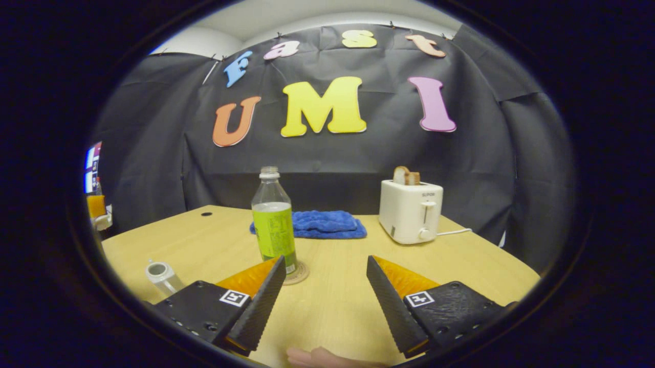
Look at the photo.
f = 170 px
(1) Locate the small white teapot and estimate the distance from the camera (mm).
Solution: There isn't a small white teapot in this view.
(2) Do you think the counter located at (332, 306) or the spot at (288, 150) is closer to the camera? Tell me briefly.
Solution: Pretty sure it's the counter located at (332, 306).
